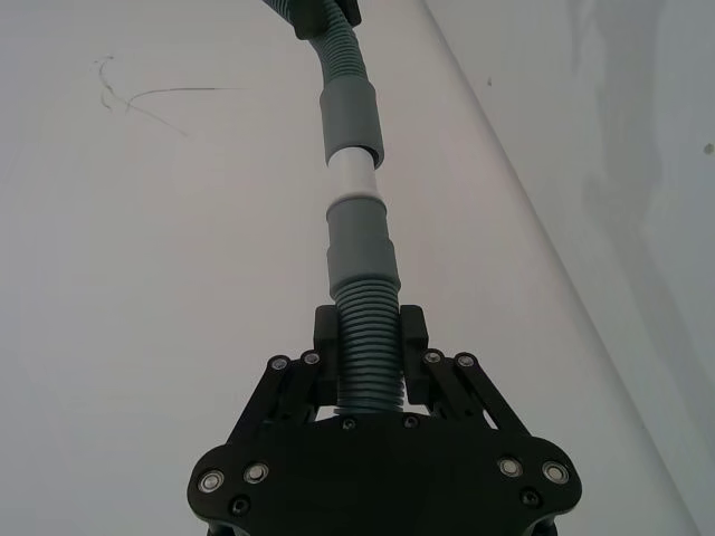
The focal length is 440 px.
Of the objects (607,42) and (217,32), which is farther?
(217,32)

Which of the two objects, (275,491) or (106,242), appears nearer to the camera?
(275,491)

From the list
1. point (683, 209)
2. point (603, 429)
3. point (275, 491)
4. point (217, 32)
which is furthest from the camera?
point (217, 32)

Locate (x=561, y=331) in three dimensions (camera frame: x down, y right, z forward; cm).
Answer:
(5.3, 17.9, 38.3)

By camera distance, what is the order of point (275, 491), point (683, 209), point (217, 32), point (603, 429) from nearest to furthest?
point (275, 491) < point (683, 209) < point (603, 429) < point (217, 32)

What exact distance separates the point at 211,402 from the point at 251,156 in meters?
0.251

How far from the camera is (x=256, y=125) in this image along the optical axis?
18.88 inches

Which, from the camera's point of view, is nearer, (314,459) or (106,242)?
(314,459)

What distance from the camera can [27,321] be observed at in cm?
38.2

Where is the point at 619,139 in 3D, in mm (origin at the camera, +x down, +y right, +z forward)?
(-84, 169, 280)

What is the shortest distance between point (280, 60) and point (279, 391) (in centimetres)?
48.0

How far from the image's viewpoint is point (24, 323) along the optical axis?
0.381 meters

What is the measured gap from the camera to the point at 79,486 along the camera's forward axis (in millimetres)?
328

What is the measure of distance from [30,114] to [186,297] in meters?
0.276

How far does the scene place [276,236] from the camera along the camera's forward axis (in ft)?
1.432

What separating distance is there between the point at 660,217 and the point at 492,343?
186mm

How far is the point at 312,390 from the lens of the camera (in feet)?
0.463

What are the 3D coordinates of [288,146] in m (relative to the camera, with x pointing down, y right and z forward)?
(-0.133, -0.073, 0.474)

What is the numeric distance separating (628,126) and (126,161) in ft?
1.452

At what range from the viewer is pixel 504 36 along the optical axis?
40.4cm

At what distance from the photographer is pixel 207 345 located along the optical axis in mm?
384

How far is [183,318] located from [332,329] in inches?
10.94

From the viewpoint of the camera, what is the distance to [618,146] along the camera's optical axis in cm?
28.2
